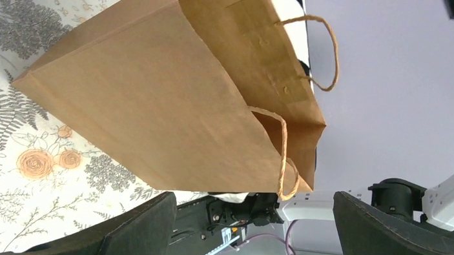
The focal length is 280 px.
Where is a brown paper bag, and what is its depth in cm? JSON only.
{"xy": [152, 79], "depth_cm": 25.1}
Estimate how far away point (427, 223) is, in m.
0.463
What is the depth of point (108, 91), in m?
0.290
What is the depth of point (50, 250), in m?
0.067
